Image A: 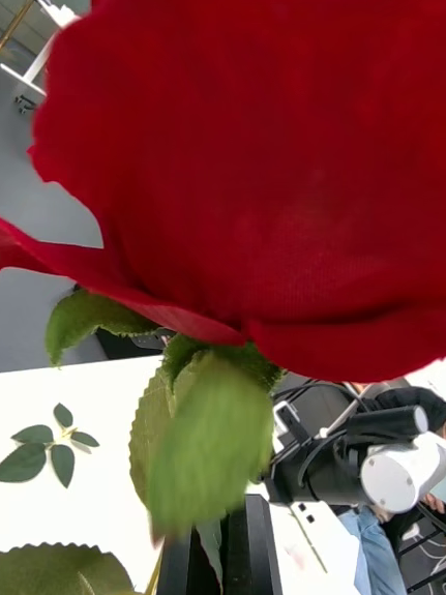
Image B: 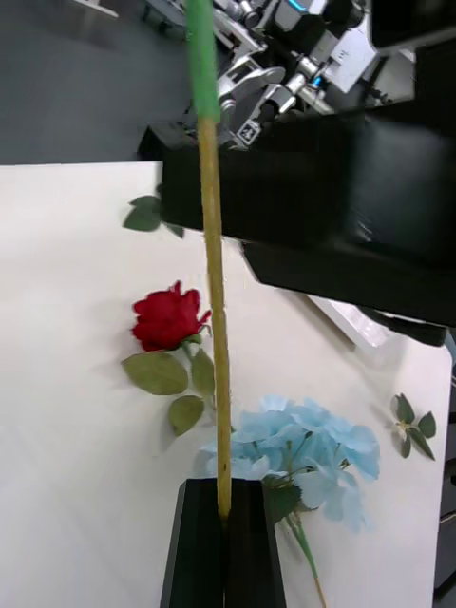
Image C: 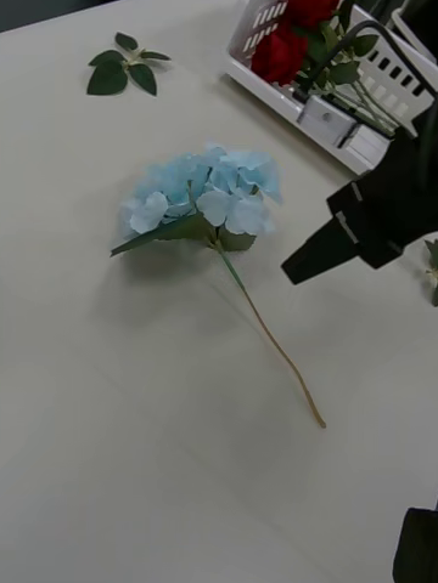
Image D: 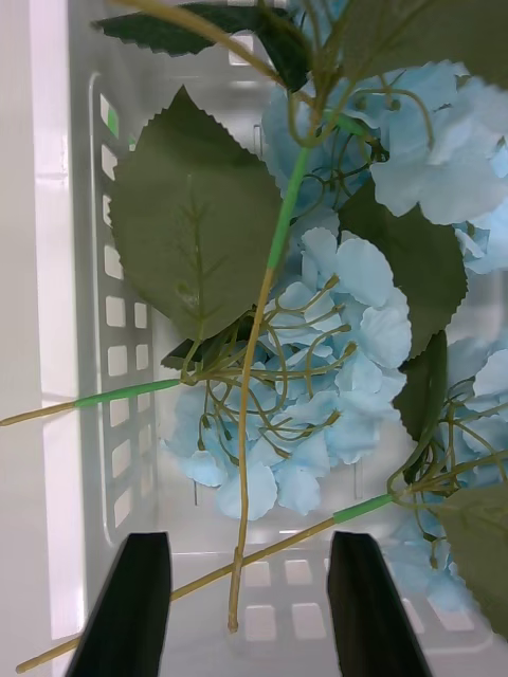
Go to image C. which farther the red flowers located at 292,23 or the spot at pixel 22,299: The red flowers located at 292,23.
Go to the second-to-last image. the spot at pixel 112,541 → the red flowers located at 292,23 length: 75.1 cm.
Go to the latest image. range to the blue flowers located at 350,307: 21.3 cm.
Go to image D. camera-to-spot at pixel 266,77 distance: 26.5 cm.
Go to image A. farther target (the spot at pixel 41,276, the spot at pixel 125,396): The spot at pixel 41,276.
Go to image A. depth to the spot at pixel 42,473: 50.5 cm.
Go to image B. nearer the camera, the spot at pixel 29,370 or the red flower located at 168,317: The spot at pixel 29,370.
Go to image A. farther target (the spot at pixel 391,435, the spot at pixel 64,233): The spot at pixel 64,233.
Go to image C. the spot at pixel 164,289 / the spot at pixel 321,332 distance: 18.4 cm.
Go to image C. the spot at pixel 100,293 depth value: 44.6 cm.
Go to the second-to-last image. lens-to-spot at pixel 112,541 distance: 34.2 cm.
